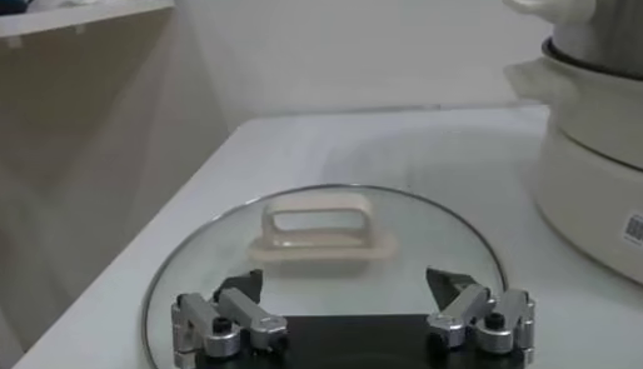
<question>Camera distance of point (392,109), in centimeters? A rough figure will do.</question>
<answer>Approx. 69 centimeters.</answer>
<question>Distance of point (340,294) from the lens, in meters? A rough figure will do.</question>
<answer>Approx. 0.32 meters.</answer>
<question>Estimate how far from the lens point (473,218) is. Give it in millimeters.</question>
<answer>Approx. 394 millimeters.</answer>
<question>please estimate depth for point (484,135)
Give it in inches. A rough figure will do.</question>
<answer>Approx. 22 inches.</answer>
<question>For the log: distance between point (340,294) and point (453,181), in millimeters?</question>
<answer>Approx. 213 millimeters.</answer>
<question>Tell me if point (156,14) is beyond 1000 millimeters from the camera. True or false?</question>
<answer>False.</answer>
